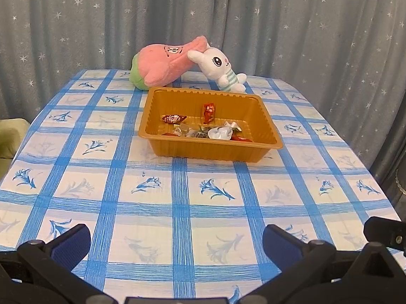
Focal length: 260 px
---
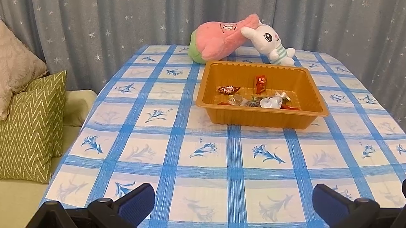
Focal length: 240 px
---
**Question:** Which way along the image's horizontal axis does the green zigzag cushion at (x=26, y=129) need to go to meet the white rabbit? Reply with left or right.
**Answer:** right

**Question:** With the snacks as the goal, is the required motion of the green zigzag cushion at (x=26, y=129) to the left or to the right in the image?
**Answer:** right

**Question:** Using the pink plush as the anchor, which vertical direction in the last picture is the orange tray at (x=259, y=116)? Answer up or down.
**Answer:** down

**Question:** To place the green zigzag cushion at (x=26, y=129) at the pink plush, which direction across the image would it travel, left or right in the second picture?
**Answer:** right

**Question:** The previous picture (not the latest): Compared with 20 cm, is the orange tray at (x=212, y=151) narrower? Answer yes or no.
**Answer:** No

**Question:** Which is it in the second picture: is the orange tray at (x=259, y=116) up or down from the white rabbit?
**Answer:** down

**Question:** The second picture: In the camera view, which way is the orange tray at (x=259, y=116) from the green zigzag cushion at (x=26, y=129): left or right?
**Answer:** right

